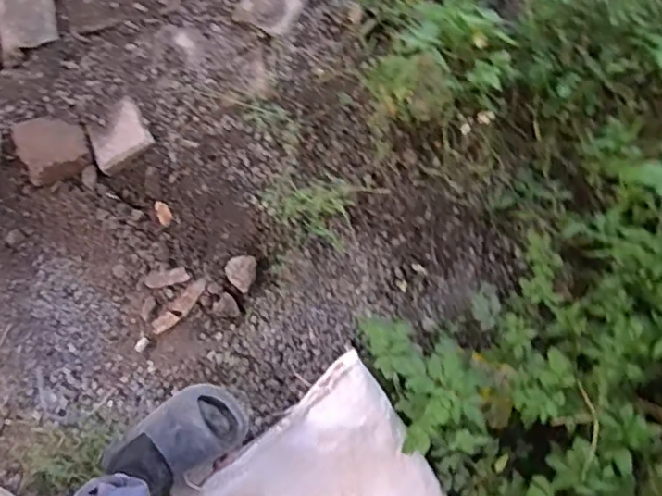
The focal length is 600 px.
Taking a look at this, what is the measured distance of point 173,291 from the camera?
3.254 ft

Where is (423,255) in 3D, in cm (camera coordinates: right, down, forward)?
(14.3, 0.9, 99.1)

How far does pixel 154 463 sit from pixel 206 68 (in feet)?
2.091

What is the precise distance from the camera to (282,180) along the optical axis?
0.977 m

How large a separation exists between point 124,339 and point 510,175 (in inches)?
27.11

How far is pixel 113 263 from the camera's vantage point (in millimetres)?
1008

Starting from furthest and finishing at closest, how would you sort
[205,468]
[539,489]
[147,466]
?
[205,468]
[147,466]
[539,489]

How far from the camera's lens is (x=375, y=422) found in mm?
907

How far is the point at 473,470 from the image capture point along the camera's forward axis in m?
0.871

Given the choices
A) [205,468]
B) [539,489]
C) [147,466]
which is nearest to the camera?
[539,489]

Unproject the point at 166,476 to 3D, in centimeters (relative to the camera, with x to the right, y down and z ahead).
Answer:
(-24.2, 32.7, 86.9)

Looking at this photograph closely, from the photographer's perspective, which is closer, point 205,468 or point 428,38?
point 428,38

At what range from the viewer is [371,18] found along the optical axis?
3.300 feet

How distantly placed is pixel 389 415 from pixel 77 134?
685 mm

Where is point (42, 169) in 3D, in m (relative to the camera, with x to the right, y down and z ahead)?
(-0.491, -0.132, 0.949)

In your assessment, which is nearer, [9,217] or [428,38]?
[428,38]

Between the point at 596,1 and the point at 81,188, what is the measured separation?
2.849 ft

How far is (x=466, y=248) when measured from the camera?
3.251 ft

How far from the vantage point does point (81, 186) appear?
3.243 feet

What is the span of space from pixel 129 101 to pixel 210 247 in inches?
11.64

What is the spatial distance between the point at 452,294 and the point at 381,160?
242mm

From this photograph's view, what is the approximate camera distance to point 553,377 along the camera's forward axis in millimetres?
799

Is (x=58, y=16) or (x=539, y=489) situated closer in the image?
(x=539, y=489)
